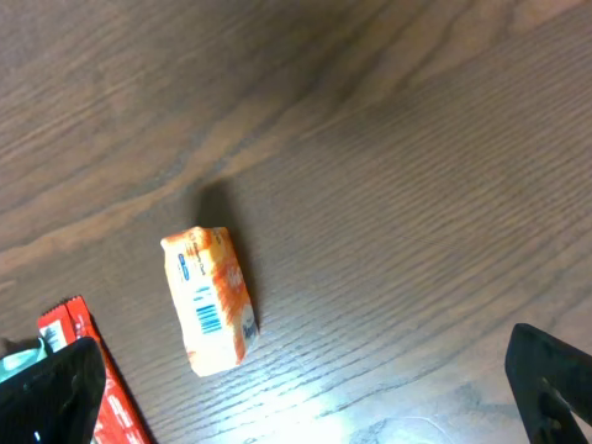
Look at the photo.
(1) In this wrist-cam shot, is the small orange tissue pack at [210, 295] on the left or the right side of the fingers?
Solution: left
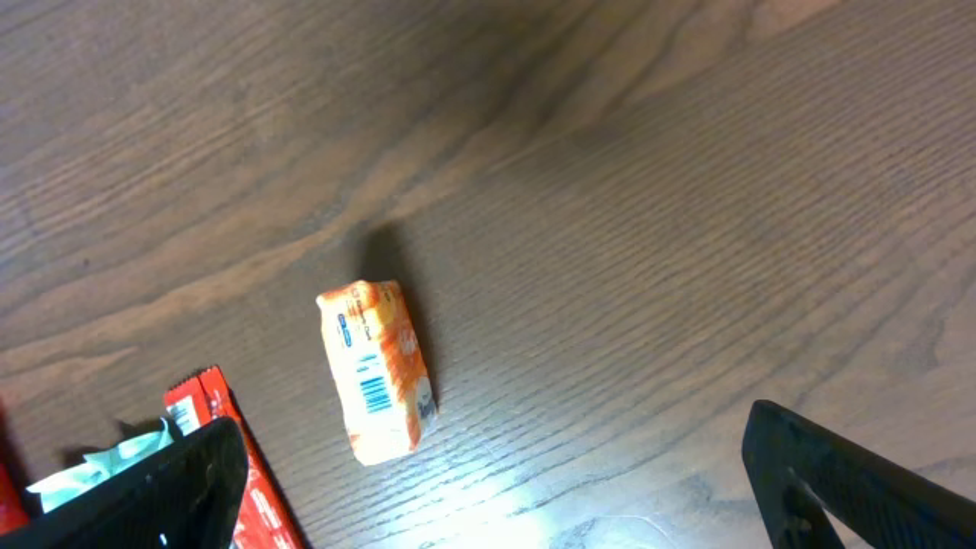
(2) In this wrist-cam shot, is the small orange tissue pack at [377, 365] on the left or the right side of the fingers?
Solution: left
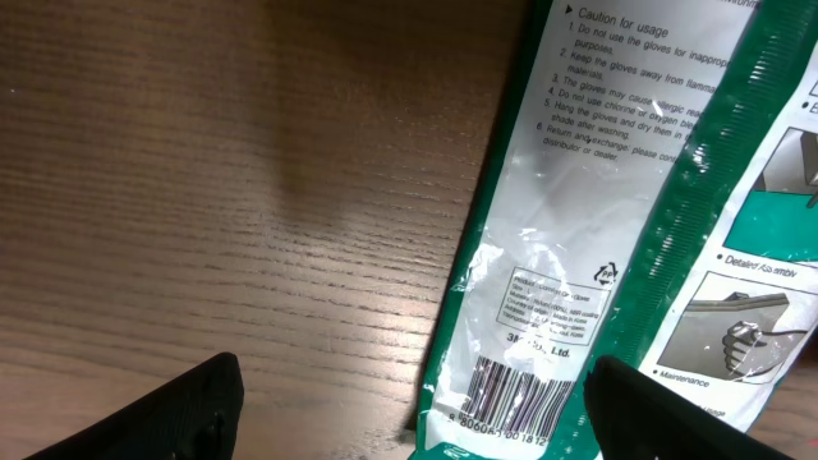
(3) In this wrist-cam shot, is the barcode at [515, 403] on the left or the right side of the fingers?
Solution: right
